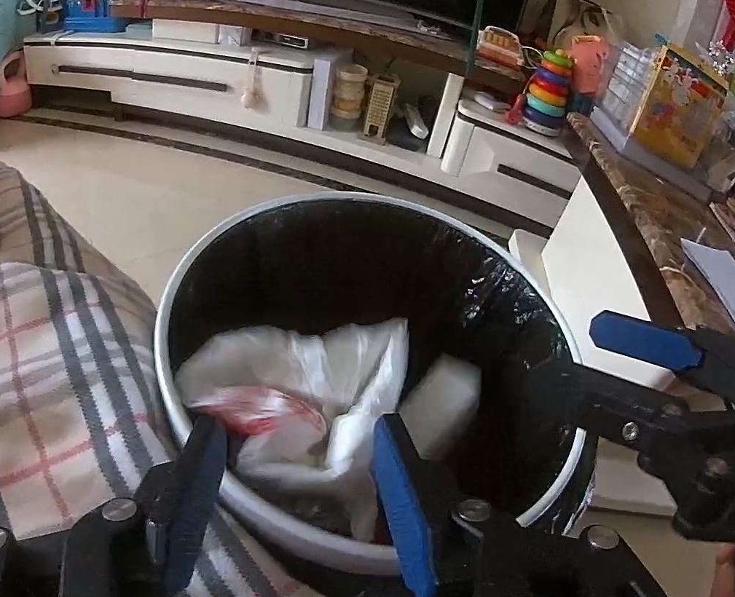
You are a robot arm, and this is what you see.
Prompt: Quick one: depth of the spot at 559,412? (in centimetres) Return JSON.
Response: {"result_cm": 12.7}

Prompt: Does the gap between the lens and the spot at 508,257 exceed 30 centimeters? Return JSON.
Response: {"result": false}

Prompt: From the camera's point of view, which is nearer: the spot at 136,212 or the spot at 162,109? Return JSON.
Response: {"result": "spot at 136,212"}

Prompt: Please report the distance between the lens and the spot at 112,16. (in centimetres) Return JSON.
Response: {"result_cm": 108.2}

